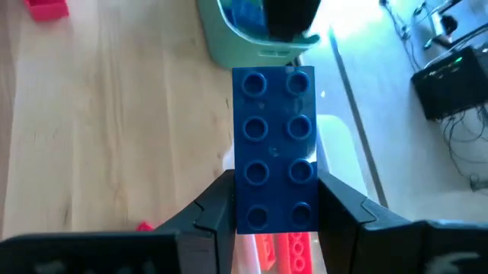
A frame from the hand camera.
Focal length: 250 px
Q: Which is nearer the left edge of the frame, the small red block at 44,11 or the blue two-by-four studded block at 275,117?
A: The small red block.
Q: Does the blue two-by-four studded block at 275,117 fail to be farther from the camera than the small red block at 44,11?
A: Yes.
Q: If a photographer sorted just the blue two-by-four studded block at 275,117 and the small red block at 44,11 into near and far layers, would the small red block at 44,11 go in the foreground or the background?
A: The background.
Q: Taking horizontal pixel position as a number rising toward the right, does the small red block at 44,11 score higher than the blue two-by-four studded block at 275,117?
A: No.
